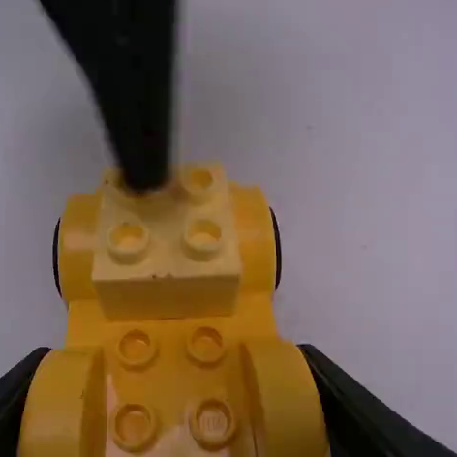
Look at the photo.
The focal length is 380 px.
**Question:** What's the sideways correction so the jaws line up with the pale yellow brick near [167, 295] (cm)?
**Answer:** Left: 0.3 cm.

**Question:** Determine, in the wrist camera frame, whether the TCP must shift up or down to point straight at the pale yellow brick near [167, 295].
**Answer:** Up.

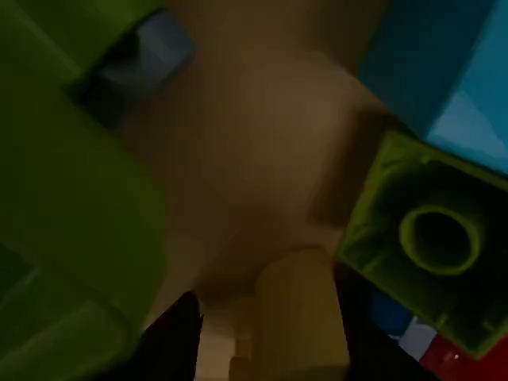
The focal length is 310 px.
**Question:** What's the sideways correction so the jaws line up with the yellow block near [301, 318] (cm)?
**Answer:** Right: 0.8 cm.

